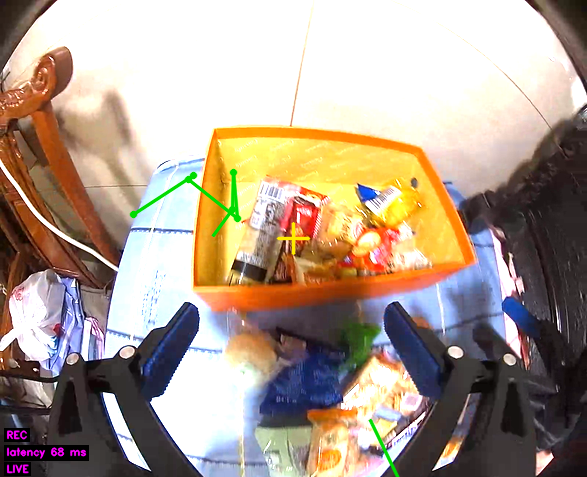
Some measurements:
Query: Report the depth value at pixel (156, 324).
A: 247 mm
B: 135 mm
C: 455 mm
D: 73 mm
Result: A: 247 mm
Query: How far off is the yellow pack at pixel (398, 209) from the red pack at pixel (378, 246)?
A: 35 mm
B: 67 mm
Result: B: 67 mm
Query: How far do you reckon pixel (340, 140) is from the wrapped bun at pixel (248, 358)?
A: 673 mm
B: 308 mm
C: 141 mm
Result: B: 308 mm
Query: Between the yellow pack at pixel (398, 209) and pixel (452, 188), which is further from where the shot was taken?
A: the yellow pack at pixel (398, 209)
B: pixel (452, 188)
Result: B: pixel (452, 188)
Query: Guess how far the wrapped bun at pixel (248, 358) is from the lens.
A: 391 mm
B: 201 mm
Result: B: 201 mm
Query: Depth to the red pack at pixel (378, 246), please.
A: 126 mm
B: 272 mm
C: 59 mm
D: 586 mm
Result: B: 272 mm
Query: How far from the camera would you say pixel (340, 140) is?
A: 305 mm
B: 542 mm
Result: A: 305 mm
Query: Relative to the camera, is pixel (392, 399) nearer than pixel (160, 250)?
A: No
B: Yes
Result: B: Yes
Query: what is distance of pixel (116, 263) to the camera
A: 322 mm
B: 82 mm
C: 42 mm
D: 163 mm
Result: A: 322 mm
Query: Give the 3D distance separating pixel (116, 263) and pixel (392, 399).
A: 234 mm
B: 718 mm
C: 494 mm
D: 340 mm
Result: C: 494 mm
